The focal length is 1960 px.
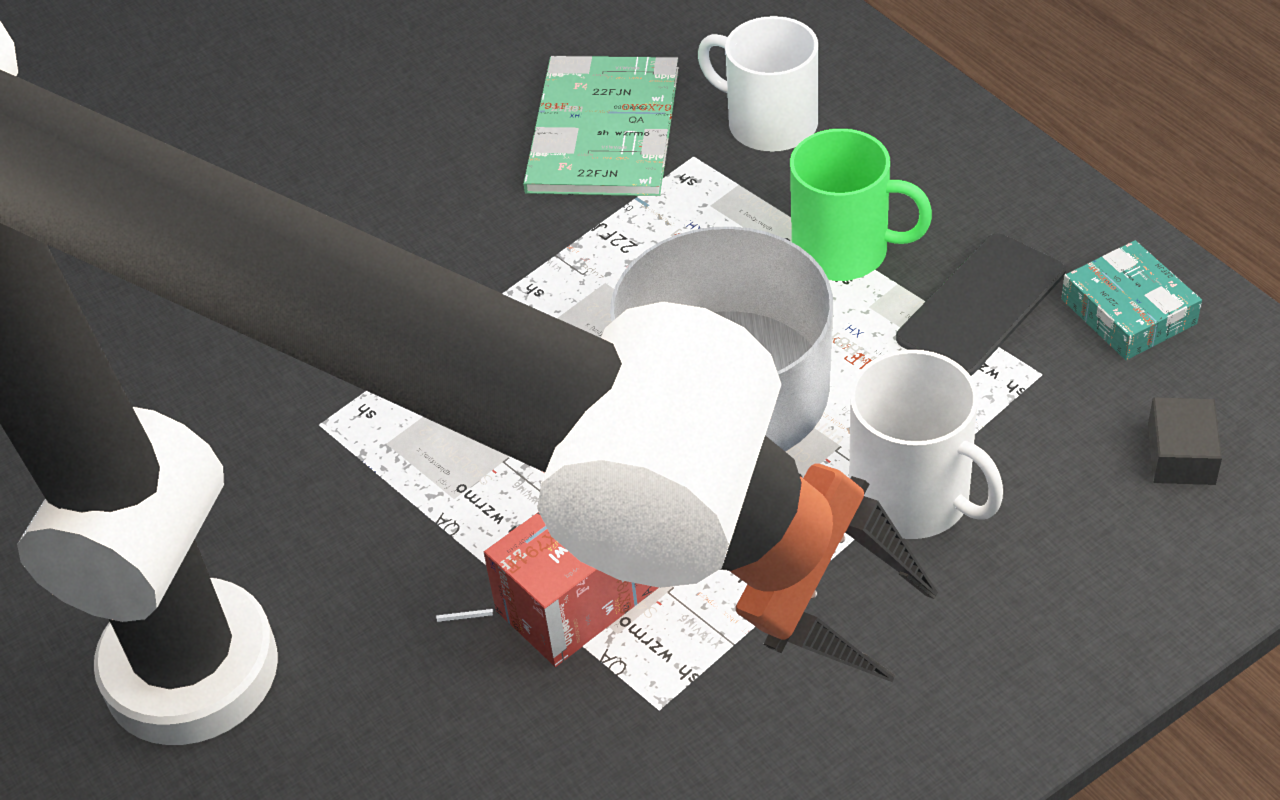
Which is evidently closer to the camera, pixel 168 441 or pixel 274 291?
pixel 274 291

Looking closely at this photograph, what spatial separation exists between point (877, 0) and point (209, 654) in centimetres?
183.2

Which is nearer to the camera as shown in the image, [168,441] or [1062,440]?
[168,441]

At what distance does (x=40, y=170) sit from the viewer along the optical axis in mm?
974

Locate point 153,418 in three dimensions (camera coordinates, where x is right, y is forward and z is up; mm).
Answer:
(-315, 1268, -12)

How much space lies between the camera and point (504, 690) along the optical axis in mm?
1388

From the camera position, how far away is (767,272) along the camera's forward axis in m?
1.57

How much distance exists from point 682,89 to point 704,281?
0.964 ft

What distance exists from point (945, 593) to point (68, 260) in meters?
0.82

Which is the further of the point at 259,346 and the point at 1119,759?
the point at 259,346

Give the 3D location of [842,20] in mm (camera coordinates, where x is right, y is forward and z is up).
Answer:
(192, 1858, 360)

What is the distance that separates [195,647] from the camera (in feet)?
4.41

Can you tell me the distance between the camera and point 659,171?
1.72m

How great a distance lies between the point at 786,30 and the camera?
1735 mm

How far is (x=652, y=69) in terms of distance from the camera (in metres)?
1.81

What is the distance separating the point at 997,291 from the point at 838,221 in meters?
0.14

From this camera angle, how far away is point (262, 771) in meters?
1.36

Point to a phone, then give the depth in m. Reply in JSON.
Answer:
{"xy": [982, 302], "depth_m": 1.592}
